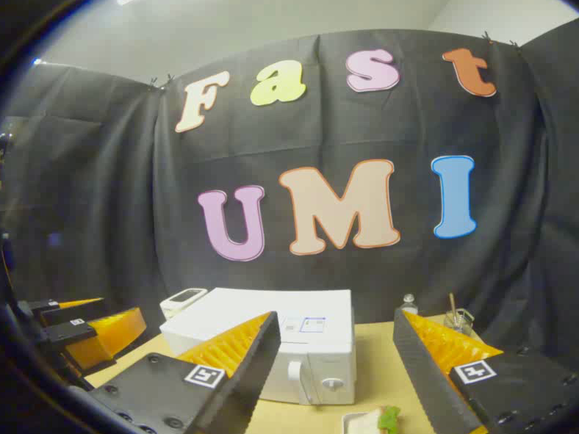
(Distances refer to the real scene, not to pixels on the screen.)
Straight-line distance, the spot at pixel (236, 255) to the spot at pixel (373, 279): 518 mm.
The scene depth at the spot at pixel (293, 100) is 760 mm.
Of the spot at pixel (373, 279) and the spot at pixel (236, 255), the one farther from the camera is the spot at pixel (236, 255).
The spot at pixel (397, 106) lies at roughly 654 mm from the camera.
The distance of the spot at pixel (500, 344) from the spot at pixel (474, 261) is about 511 mm.
